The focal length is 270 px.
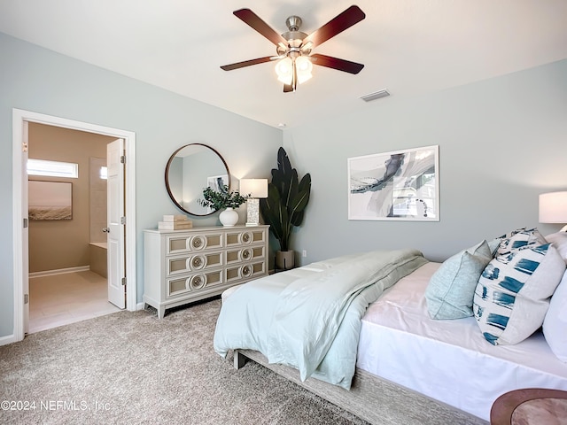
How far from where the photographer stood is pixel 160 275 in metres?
2.85

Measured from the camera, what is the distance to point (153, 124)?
321cm

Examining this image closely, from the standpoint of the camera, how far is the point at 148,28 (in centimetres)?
220

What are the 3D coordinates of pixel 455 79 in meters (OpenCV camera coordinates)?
(1.96, -1.51, 3.04)

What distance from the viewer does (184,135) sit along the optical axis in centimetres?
350

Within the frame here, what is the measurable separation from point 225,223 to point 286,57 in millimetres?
2246

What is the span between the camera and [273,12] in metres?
2.02

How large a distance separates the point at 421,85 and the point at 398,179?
3.81ft

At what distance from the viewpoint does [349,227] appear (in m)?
4.14

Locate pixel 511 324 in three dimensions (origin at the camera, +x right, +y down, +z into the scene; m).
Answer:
(0.92, 0.45, 1.08)

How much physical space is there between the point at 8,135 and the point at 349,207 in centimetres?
388

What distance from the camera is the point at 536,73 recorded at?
9.18 ft

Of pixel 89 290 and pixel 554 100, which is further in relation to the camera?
pixel 89 290

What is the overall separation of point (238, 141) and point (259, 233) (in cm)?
149

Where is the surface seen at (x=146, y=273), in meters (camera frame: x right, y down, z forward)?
(-1.57, 0.70, 3.08)

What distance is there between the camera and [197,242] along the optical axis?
3.13 m

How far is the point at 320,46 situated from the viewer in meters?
2.47

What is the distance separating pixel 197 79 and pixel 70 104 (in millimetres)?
1264

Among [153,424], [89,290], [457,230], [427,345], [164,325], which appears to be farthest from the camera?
[89,290]

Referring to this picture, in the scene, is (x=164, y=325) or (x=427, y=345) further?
(x=164, y=325)

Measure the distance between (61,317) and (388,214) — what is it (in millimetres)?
4086

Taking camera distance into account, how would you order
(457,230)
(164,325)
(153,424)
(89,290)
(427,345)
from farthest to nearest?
(89,290) > (457,230) > (164,325) > (153,424) > (427,345)

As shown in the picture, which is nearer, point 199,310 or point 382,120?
point 199,310
